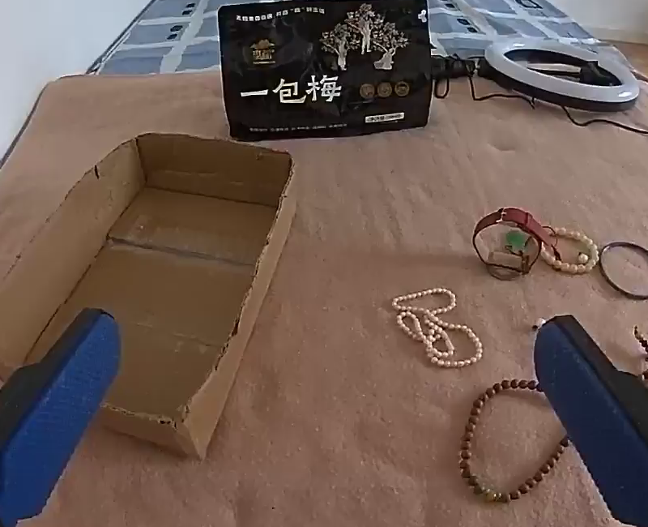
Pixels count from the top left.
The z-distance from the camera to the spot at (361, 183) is 49.3 cm.
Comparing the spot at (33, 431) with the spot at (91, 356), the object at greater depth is the spot at (91, 356).
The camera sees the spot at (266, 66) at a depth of 50.6 cm.
